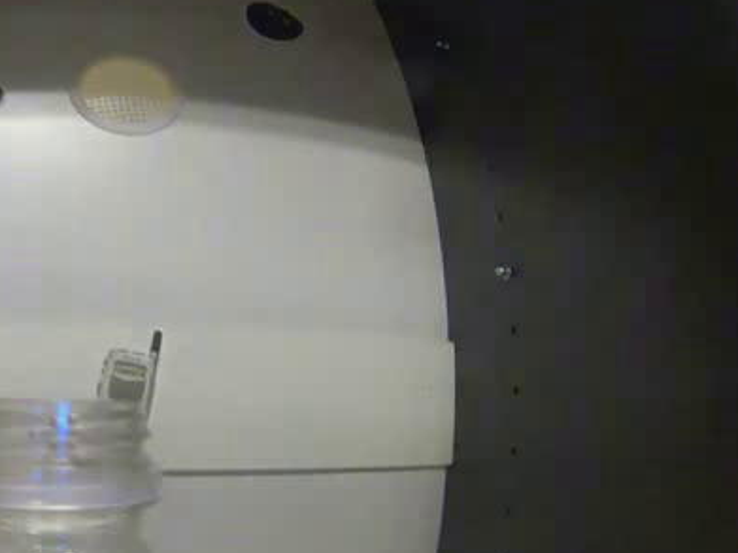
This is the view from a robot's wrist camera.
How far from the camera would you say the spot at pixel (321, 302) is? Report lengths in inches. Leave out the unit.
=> 11.5
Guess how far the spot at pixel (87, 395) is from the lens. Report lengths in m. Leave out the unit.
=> 0.220
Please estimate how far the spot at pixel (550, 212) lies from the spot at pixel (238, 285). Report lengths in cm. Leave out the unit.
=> 15.1
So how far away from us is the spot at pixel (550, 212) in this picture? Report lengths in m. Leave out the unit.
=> 0.268
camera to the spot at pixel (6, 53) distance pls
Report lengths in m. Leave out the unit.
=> 0.257
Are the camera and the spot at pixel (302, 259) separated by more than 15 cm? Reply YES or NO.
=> YES
